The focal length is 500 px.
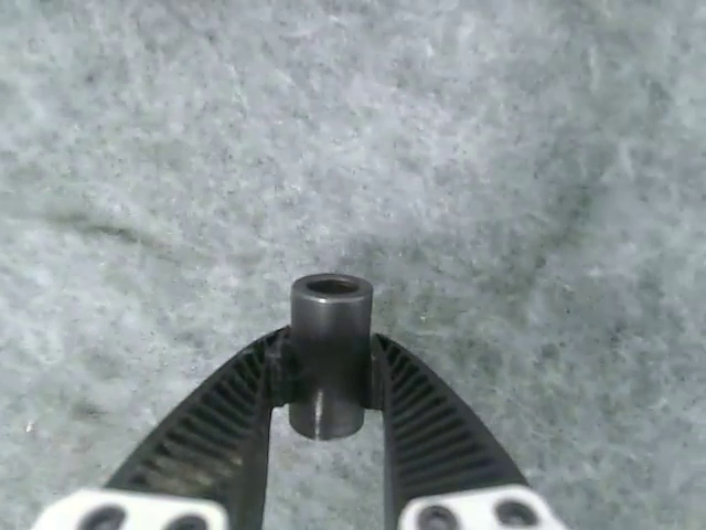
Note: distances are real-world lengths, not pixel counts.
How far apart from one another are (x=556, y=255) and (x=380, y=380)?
2.67 inches

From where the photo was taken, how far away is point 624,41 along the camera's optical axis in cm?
14.6

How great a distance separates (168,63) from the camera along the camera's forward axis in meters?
0.144

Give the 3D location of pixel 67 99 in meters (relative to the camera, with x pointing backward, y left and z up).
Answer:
(-0.143, 0.080, 0.046)

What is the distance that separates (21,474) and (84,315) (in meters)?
0.050

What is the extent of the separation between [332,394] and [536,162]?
0.290ft

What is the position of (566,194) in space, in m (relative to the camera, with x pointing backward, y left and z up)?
(-0.146, -0.064, 0.019)

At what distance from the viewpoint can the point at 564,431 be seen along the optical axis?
14.7 centimetres

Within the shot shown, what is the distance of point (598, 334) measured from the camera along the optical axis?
14.6 centimetres

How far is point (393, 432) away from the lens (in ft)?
0.312

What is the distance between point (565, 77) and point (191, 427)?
135 mm

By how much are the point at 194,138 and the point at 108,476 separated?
10.1 centimetres

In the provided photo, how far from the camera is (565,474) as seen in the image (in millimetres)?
147

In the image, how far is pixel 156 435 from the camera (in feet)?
0.289

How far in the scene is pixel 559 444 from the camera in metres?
0.147

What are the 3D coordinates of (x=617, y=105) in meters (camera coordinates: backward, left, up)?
(-0.146, -0.078, 0.045)

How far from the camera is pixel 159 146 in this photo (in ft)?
0.473
